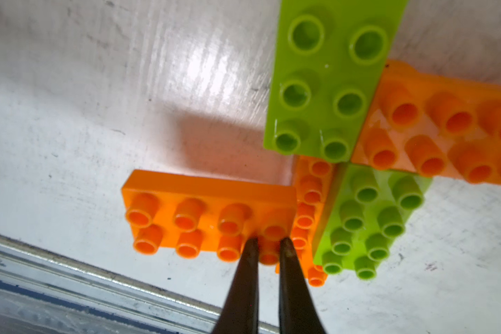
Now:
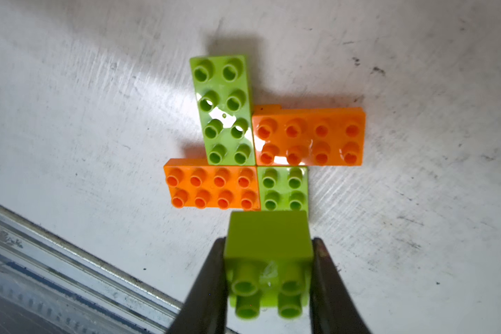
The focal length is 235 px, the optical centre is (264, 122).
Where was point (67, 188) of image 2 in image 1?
[42, 195]
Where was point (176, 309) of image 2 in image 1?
[214, 314]
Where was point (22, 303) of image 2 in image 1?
[25, 318]
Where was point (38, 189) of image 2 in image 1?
[1, 200]
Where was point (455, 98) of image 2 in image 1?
out of view
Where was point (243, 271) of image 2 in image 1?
moved
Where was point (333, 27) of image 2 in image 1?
out of view
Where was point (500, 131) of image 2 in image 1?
out of view
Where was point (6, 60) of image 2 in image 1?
out of view
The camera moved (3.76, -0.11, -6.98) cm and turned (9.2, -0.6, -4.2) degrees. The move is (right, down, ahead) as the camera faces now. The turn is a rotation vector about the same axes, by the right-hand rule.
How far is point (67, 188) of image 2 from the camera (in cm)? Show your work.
In image 1: (42, 195)
Lens distortion: small
With the camera's turn undone = (42, 195) rotated by (-9.2, 0.6, 4.2) degrees = (27, 220)
Disparity in x = 27 - 67 = -40 px
Pixels from centre = 27 - 264 = -237 px
Depth = (focal length * move right - pixels from centre * move ahead) / disparity = (235 * 3.76 - (-237) * (-6.98)) / (-40) = (883.6 - 1654.26) / (-40) = -770.66 / (-40) = 19.3 cm
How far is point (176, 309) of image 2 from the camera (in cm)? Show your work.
In image 1: (214, 314)
Lens distortion: small, but non-square pixels can throw off triangulation
Depth ≈ 23.9 cm
